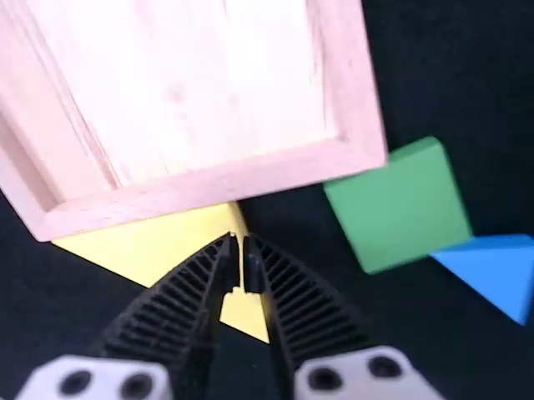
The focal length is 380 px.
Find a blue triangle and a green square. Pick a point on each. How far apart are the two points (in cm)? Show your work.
Blue triangle: at (492, 269), depth ≈ 13.9 cm
Green square: at (398, 205), depth ≈ 13.2 cm
Gap across the image ≈ 4.4 cm
Depth gap = 13.9 - 13.2 = 0.7 cm
Total distance = sqrt(gap across the image^2 + depth gap^2) = sqrt(4.4^2 + 0.7^2) = 4.5 cm
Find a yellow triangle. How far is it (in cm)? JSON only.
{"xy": [138, 247], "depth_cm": 15.2}
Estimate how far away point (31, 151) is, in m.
0.133
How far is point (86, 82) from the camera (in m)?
0.121
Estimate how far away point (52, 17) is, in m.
0.112
